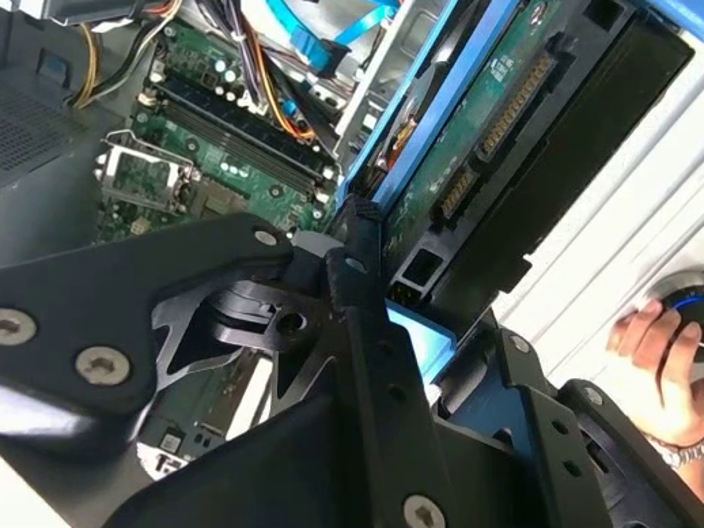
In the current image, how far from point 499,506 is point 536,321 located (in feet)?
1.474

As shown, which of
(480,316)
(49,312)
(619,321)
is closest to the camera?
(49,312)

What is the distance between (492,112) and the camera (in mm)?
107

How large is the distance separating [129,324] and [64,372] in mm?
12

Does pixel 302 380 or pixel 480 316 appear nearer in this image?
pixel 302 380

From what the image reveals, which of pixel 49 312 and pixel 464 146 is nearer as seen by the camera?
pixel 49 312

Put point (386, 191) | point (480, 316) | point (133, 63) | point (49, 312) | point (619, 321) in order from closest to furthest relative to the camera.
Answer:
point (49, 312), point (480, 316), point (386, 191), point (133, 63), point (619, 321)

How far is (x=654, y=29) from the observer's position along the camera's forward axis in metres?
0.091

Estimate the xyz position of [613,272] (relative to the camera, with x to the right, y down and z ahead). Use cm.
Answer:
(23.0, 0.8, 46.5)

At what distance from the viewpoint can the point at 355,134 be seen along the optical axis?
0.285m

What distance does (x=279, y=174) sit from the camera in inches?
17.08

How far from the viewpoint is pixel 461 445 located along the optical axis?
0.282 ft

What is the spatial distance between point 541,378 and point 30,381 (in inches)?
3.77

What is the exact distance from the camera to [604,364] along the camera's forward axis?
512mm

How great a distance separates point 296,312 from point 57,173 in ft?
1.103

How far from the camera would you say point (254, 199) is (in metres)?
0.454

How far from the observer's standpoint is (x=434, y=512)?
6.4 centimetres

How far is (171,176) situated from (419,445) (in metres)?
0.417

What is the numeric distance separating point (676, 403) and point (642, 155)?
0.675 ft

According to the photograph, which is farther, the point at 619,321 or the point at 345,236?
the point at 619,321

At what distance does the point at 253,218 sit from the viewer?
0.373 feet

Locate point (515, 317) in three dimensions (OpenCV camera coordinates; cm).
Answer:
(15.4, 5.0, 49.9)

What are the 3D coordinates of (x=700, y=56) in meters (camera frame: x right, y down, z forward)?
(0.247, -0.147, 0.374)
